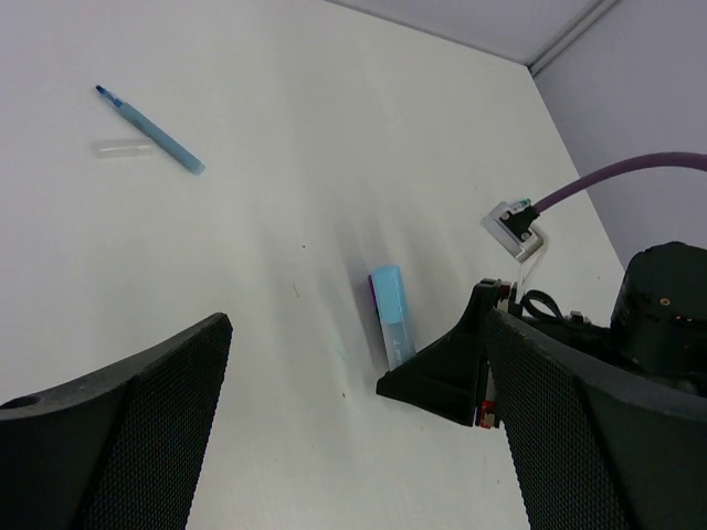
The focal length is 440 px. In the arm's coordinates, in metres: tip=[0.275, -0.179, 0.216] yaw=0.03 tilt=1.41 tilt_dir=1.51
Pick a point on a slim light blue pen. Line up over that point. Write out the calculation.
Slim light blue pen: at (126, 109)
Going straight down, the gripper lands at: (214, 416)
Offset right in the image ≈ -0.113 m
Offset up in the image ≈ 0.230 m
Image right, in the arm's axes = (cos(yaw), sin(yaw)) = (cos(0.03), sin(0.03)) = (1.000, 0.030)
Image up, in the arm's axes = (-sin(yaw), cos(yaw)) = (-0.030, 1.000)
Move = offset right × image right + offset up × image up = -0.113 × (1.000, 0.030) + 0.230 × (-0.030, 1.000) = (-0.120, 0.227) m
Target = tip + move = (0.275, -0.179) + (-0.120, 0.227) = (0.155, 0.048) m
Distance to move = √((-0.120)² + 0.227²) = 0.257 m
Lined up already (within 0.02 m)? 0.257 ≥ 0.02, so no
